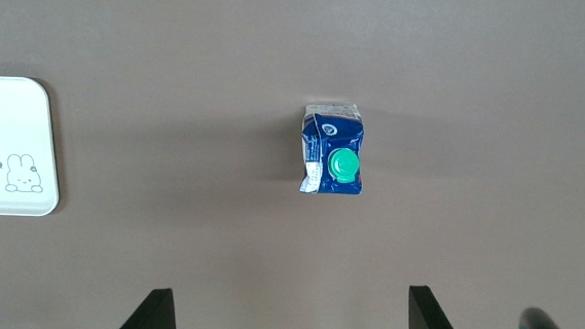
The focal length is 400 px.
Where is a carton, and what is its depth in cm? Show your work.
Pixel: (333, 162)
Edges: (304, 147), (360, 149)
Size in pixels = sqrt((360 - 304)**2 + (149 - 147)**2) = 56 px
Physical size ~ 6.0 cm
Distance = focal length * physical size / size in pixels = 400 * 6.0 / 56 = 42.9 cm
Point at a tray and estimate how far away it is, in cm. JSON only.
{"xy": [17, 158], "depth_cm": 62.2}
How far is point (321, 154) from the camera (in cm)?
41.1
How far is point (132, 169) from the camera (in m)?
0.628
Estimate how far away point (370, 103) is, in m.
0.600
